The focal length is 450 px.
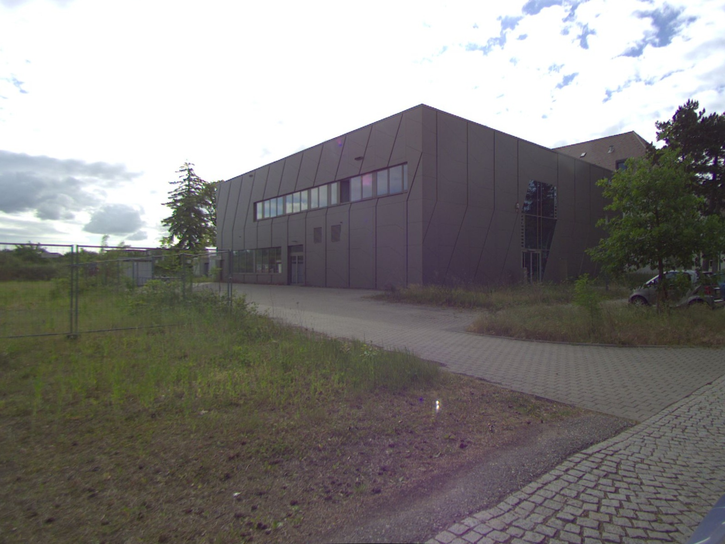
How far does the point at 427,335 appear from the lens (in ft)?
31.6

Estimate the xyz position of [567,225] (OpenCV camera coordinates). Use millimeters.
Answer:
(15951, -3434, 34270)

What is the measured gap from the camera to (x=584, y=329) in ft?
31.5

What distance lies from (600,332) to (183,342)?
8.71m

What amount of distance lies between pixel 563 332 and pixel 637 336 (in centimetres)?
141

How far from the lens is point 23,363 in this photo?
23.6 feet

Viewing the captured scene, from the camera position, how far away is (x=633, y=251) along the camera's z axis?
45.6 ft

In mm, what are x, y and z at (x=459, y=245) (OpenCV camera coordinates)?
(5681, -1477, 26117)

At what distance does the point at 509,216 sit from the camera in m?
29.3

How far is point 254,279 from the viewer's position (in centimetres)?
3992

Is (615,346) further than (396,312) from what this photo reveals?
No

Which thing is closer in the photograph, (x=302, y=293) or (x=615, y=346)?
(x=615, y=346)

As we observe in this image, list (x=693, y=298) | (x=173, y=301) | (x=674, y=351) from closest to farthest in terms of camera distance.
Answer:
(x=674, y=351) < (x=173, y=301) < (x=693, y=298)

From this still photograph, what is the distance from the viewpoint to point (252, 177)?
40.5 meters

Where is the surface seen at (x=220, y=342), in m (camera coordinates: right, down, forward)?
(-2.62, 1.26, 8.47)

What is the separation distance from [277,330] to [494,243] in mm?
22019

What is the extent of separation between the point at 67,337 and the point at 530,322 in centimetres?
983

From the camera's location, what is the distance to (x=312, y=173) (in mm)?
32761

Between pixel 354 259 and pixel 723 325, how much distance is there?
69.1 ft

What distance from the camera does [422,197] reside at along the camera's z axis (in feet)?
79.3

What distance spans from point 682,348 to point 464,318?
5269mm

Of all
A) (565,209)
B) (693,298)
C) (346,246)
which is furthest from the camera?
(565,209)

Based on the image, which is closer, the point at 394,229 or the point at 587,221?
the point at 394,229
